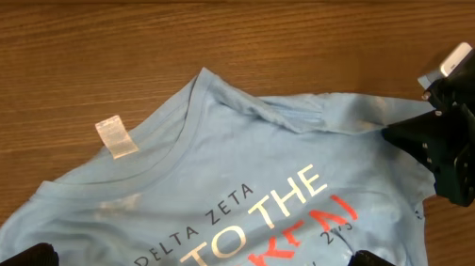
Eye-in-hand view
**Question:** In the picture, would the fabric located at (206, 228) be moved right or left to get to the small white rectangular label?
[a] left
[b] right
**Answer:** a

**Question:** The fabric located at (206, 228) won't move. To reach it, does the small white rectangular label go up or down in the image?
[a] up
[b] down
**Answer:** b

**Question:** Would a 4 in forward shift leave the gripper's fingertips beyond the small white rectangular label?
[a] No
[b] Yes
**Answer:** a

